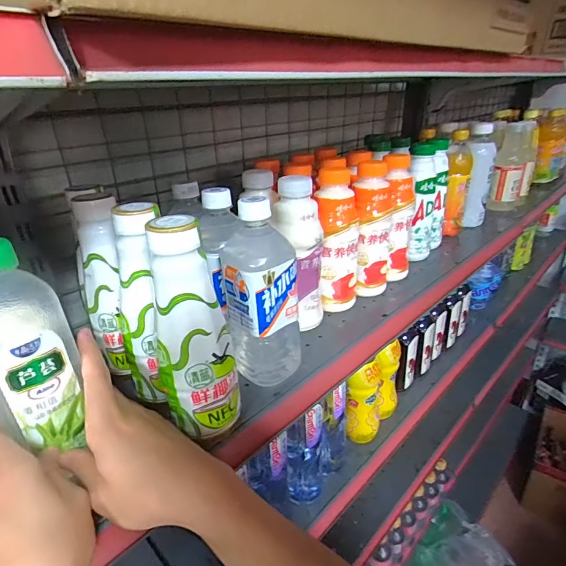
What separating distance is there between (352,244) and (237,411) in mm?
270

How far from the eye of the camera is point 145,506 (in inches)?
9.96

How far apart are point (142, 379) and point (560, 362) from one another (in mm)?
2580

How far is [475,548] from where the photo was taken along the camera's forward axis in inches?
48.84

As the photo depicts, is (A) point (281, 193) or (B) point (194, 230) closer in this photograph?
(B) point (194, 230)

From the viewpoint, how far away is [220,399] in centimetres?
32.6

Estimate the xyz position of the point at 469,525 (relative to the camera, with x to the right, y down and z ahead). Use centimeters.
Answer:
(58.3, 75.9, 118.8)

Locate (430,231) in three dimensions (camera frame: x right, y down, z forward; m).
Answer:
(0.270, -0.093, 0.695)

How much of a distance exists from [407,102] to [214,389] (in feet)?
3.09

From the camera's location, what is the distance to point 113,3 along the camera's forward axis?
0.511ft

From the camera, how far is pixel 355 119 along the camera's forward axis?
0.83m

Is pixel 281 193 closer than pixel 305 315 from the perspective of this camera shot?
Yes

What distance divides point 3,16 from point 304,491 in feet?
2.03

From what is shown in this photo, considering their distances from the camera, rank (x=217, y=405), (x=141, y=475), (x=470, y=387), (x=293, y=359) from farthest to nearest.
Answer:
1. (x=470, y=387)
2. (x=293, y=359)
3. (x=217, y=405)
4. (x=141, y=475)

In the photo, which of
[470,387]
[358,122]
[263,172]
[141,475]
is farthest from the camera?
[470,387]

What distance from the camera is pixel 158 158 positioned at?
532 millimetres

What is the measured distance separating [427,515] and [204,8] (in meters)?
1.29

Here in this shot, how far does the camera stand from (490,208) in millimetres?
973

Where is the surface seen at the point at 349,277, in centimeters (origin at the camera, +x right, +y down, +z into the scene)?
(9.3, -0.7, 53.3)

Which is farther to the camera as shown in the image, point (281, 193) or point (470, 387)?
point (470, 387)

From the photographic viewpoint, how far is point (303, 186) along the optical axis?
1.459 feet

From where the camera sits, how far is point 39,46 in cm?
16.5

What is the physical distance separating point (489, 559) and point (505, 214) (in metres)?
1.11
